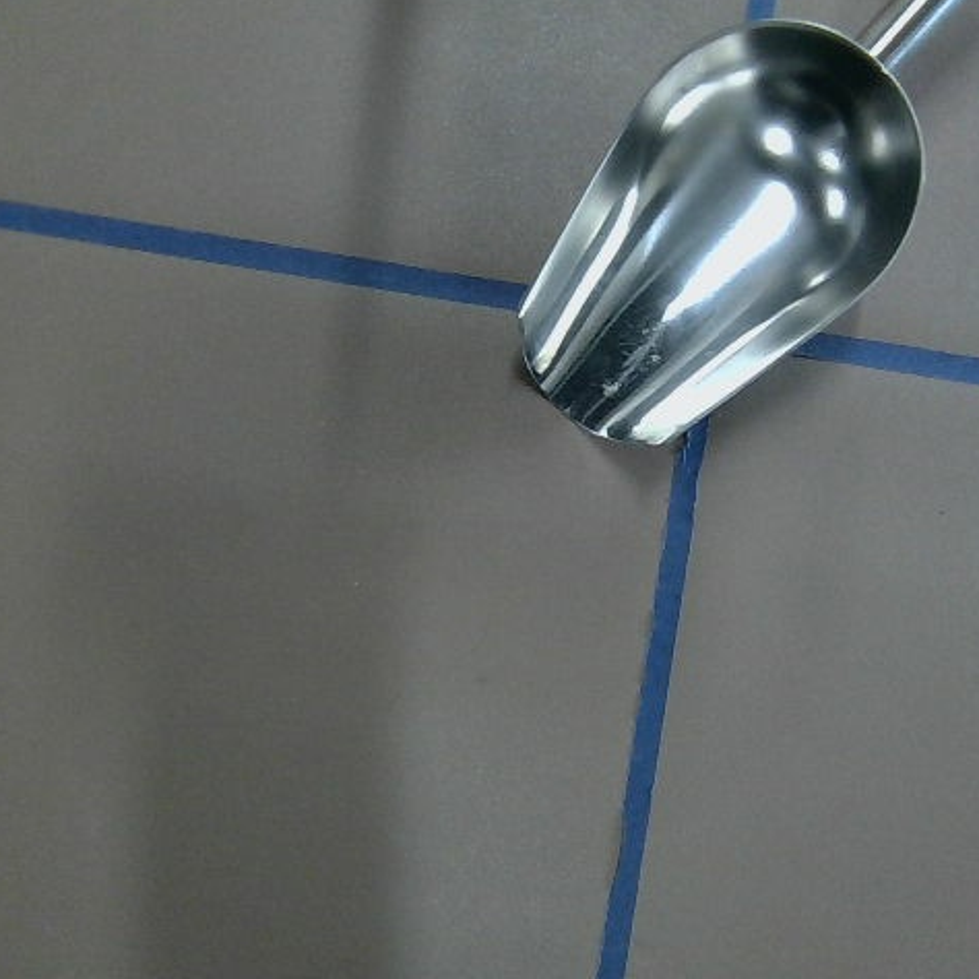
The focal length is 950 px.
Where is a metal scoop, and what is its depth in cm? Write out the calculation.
Position in the image: (736, 224)
Edges: (628, 121), (880, 271)
Apparent size = √((880 - 628)² + (271 - 121)²) = 293 px
Actual size ≈ 9.6 cm
Distance = focal length × actual size / apparent size = 950 × 9.6 / 293 = 31.1 cm
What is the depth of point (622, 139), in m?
0.312
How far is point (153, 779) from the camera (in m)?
0.338
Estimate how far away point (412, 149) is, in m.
0.342
